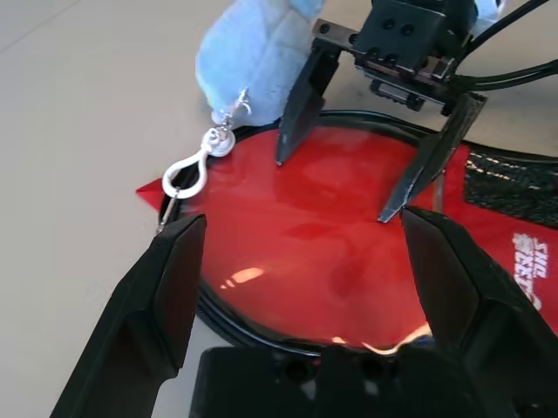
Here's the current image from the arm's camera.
How much distance separates the camera from the white clip located at x=187, y=170?
=> roughly 0.253m
Quick sanity check: point x=178, y=177 more than 0.1m out from the camera?
=> yes
What depth does the camera see point x=357, y=231 at?
=> roughly 0.212m
For this image, determine the depth of point x=193, y=182.
=> roughly 0.246m
Distance of point x=280, y=148 from the lens?
=> roughly 0.243m
